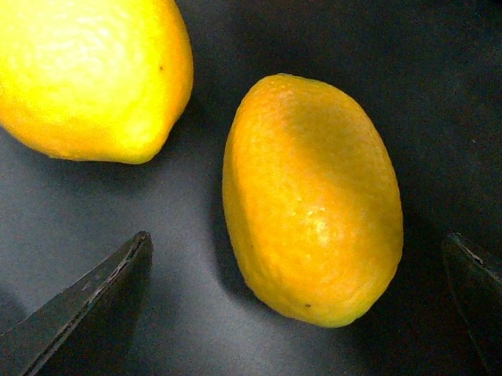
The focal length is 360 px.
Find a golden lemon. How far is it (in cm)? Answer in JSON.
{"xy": [314, 202], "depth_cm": 8.9}
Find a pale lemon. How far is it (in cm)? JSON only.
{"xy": [79, 46], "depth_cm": 8.7}
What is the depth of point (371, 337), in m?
0.125
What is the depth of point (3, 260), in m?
0.114
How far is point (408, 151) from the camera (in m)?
0.156
